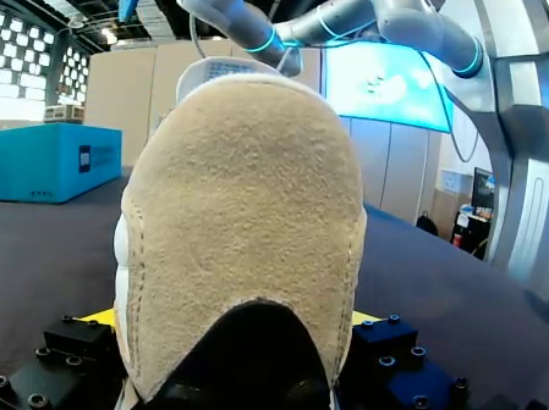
depth order point 195,142 vs point 75,18 - farther ... point 75,18
point 62,283 distance to camera (m) ... 0.141
straight-line distance point 98,29 to point 195,142 (m) ... 6.774
depth to point 54,388 (m) ... 0.033
distance camera to point 429,244 (m) ... 0.350
point 98,29/point 408,199 farther from lens ... point 98,29
point 54,388 distance from point 429,244 (m) ... 0.435
line length point 75,18 to point 408,199 (m) ... 6.776
